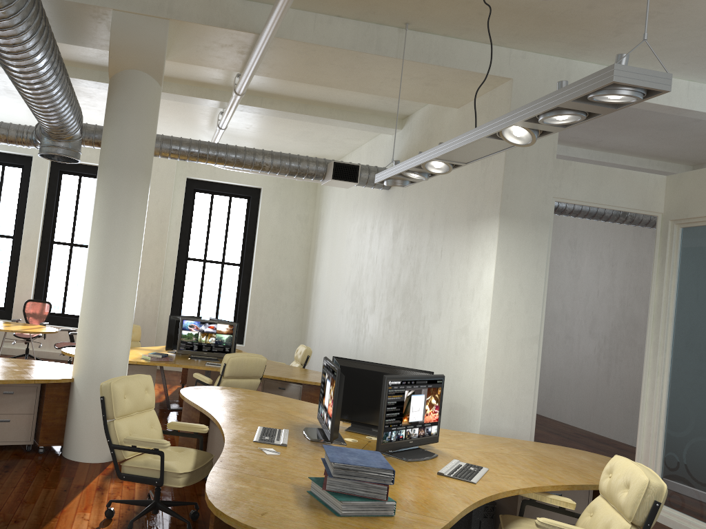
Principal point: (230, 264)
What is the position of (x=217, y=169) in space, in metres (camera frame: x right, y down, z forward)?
(-0.28, -1.97, 12.61)

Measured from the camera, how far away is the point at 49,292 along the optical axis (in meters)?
18.3

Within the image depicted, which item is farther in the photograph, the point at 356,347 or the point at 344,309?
the point at 344,309

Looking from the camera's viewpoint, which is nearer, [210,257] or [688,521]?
[688,521]

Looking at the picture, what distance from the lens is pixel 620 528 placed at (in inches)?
129

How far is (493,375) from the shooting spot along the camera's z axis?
19.5 ft

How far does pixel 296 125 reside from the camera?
9.63 metres

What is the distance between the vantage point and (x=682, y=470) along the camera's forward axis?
5.77 meters

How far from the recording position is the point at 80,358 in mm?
5743

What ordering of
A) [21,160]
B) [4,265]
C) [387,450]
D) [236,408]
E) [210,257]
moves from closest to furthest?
[387,450] < [236,408] < [21,160] < [4,265] < [210,257]

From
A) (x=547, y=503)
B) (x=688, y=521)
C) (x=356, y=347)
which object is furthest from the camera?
(x=356, y=347)

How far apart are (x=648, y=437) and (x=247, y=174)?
8.43 m

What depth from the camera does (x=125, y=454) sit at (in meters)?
4.19

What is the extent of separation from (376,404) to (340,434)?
431 millimetres

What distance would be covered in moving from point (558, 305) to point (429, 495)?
10.1 m

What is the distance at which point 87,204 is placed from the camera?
61.7 ft

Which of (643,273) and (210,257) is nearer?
(643,273)

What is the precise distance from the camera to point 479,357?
6038mm

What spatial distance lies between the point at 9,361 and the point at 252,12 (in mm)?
4240

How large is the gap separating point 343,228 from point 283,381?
3840mm

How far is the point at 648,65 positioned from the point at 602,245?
5790 millimetres

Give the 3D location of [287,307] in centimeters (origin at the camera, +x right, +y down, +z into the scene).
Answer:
(119, 90, 1273)

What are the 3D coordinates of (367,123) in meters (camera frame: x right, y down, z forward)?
(1.92, -1.99, 8.63)
